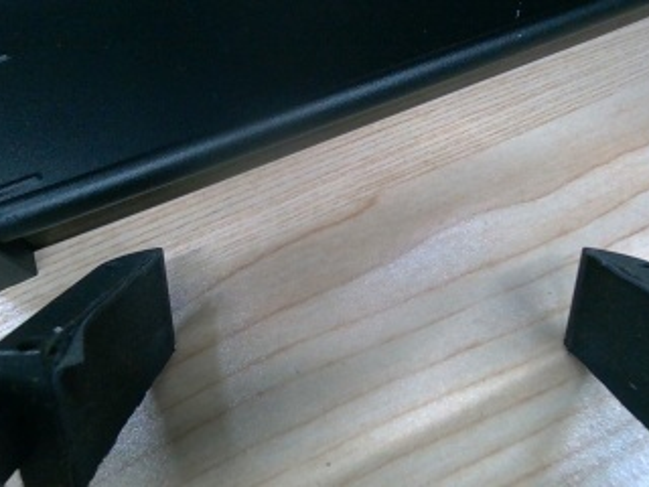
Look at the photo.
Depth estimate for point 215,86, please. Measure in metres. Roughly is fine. 0.14 meters.
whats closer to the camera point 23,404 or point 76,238 Point 23,404.
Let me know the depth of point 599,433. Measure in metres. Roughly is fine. 0.11 meters.
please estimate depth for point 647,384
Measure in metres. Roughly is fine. 0.08 meters.
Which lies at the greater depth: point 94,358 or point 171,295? Point 171,295.
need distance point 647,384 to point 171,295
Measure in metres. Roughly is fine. 0.12 meters.
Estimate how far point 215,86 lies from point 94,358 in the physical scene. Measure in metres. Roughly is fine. 0.10 meters.
